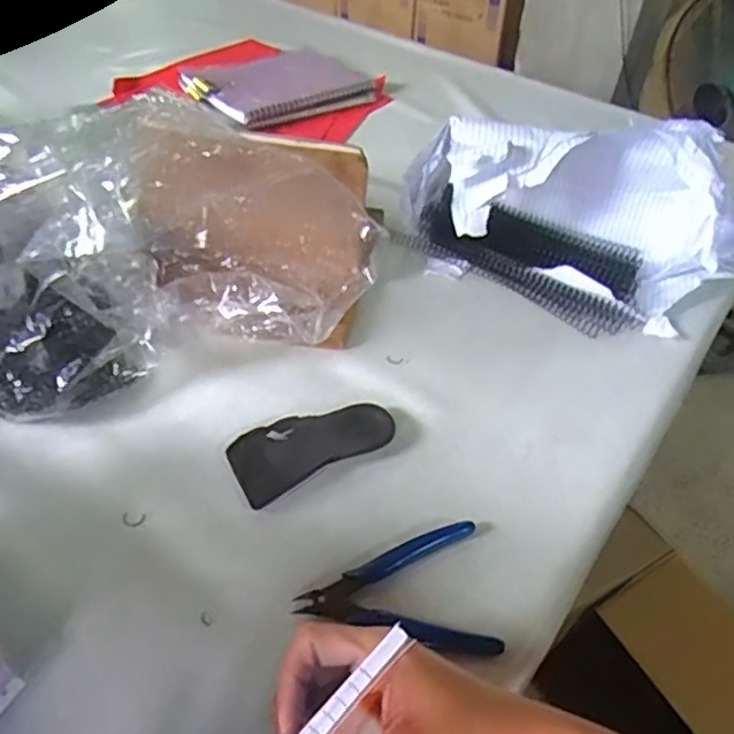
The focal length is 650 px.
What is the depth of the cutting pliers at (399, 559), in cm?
40.7
